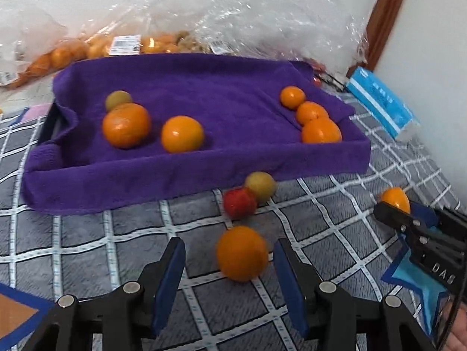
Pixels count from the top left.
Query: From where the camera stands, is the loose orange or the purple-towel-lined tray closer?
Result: The loose orange
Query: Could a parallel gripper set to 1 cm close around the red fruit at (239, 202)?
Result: No
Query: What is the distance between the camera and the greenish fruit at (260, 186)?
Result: 17 cm
